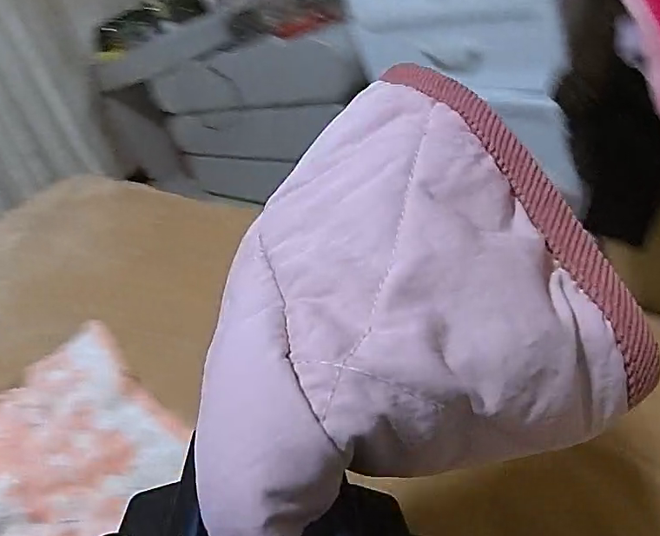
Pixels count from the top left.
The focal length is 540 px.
How far apart, point to point, are the spot at (273, 303) and the spot at (210, 168) in inches? Answer in JSON.
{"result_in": 81.6}
The spot at (404, 115) is how far from the camera in inches? Answer in JSON.
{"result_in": 4.1}
Tell me how far into the scene the spot at (500, 384) sits, measured from the camera. Use inches. Answer in JSON.
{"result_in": 3.1}
Depth ordering question: the spot at (332, 62) in front of the spot at (273, 303) relative to the camera? Answer in JSON.
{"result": false}
Identify the one closer to the camera: the spot at (210, 168) or the spot at (445, 261). Answer in JSON.
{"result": "spot at (445, 261)"}
Guess how far the spot at (498, 183) is from the lens. Use inches. Answer in JSON.
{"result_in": 3.8}
how far between the spot at (404, 115) and the spot at (332, 62)
Use inches. Answer in JSON.
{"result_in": 48.8}
